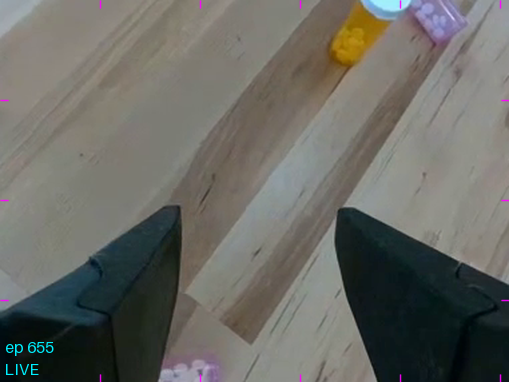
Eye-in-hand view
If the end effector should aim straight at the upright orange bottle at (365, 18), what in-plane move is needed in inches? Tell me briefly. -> 2.6 inches right and 1.7 inches up, then it's aligned.
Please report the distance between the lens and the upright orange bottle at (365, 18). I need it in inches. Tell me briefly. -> Depth: 9.5 inches.
